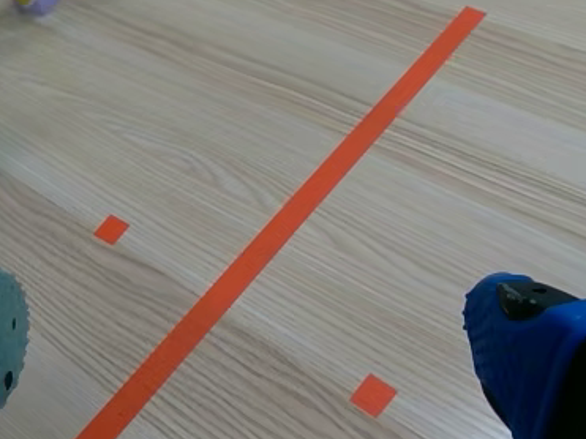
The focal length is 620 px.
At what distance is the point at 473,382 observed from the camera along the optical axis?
0.331 m

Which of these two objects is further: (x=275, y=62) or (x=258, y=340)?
(x=275, y=62)

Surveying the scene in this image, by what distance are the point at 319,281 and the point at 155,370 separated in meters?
0.113

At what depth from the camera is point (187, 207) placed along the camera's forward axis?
43.7 centimetres

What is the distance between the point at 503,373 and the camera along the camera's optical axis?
0.104 m

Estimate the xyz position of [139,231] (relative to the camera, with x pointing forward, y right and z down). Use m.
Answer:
(0.429, -0.105, 0.009)

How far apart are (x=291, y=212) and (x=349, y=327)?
0.319ft

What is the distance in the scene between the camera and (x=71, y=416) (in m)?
0.351

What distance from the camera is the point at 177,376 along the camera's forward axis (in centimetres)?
35.8

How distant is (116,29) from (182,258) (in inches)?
10.85

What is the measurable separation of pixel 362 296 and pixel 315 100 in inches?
7.06

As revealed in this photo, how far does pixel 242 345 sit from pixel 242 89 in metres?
0.227

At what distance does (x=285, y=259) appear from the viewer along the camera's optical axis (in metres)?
0.398

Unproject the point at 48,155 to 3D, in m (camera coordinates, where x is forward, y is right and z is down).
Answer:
(0.489, -0.191, -0.049)

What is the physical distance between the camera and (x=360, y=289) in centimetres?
37.7

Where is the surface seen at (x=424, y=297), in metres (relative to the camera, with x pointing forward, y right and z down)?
(0.367, 0.079, 0.047)

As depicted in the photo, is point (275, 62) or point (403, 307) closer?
point (403, 307)

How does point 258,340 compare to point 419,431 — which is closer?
point 419,431

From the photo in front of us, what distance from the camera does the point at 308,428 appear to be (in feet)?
1.075

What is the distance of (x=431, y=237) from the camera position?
15.48 inches

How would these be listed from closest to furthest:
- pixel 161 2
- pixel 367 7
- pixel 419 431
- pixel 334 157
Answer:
1. pixel 419 431
2. pixel 334 157
3. pixel 367 7
4. pixel 161 2

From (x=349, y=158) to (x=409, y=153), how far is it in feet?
0.138

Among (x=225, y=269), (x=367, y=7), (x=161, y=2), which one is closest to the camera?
(x=225, y=269)
